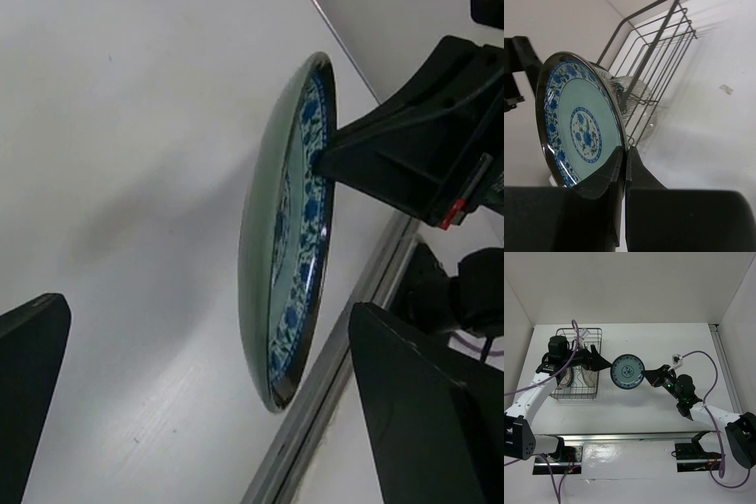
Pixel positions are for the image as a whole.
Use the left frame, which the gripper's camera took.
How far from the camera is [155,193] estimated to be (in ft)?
1.450

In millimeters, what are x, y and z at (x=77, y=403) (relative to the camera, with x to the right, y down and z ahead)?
(-120, 105, 353)

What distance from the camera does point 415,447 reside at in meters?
0.099

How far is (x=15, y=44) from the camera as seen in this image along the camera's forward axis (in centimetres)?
38.8

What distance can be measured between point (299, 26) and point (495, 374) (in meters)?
0.642

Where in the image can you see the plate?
(287, 235)

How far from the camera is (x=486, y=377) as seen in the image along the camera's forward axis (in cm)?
9.1

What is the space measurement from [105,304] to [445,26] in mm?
596

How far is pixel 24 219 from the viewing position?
0.360 metres

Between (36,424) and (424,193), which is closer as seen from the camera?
(36,424)

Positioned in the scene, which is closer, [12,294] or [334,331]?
[12,294]

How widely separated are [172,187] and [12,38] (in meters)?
0.171

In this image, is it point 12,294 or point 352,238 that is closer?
point 12,294

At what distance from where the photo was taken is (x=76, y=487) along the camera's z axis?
338 millimetres

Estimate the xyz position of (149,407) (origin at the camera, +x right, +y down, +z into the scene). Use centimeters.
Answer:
(-7.8, 11.7, 38.8)

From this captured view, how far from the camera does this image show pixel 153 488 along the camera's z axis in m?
0.374

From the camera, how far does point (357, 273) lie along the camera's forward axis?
608mm
